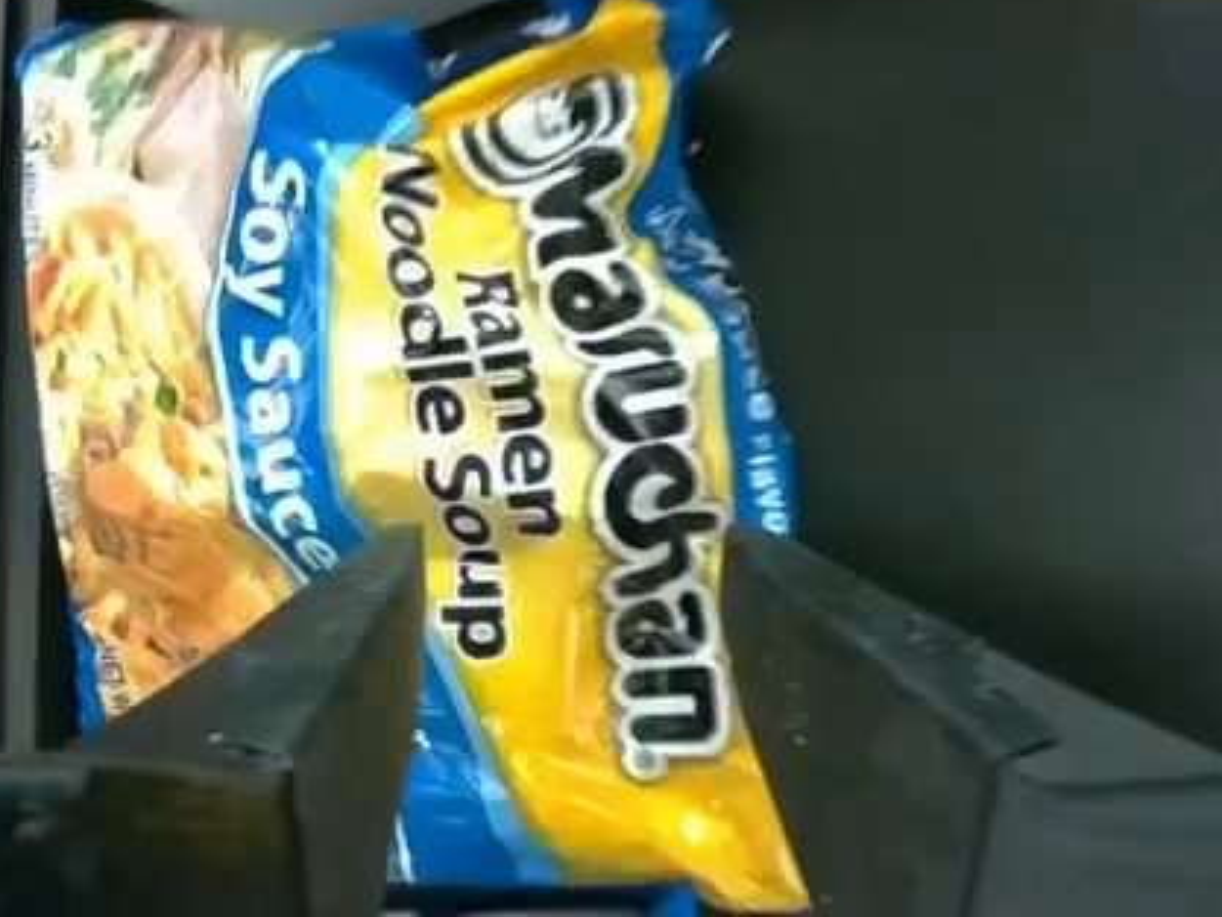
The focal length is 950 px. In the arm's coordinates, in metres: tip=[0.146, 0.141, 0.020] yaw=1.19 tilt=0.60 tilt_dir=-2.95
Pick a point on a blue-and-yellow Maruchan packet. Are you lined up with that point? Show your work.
Blue-and-yellow Maruchan packet: pixel (420, 364)
Where the gripper would land if lowered straight down: (582, 563)
Gap right in the picture ≈ -0.018 m
Gap up in the picture ≈ 0.023 m
Picture right, in the arm's axes = (cos(yaw), sin(yaw)) = (cos(1.19), sin(1.19)) = (0.372, 0.928)
Picture up, in the arm's axes = (-sin(yaw), cos(yaw)) = (-0.928, 0.372)
Move = gap right × picture right + gap up × picture up = -0.018 × (0.372, 0.928) + 0.023 × (-0.928, 0.372) = (-0.028, -0.008) m
Target = tip + move = (0.146, 0.141) + (-0.028, -0.008) = (0.118, 0.133) m
Length of the move = √((-0.028)² + (-0.008)²) = 0.029 m
Lined up (within 0.02 m)? 0.029 ≥ 0.02, so no
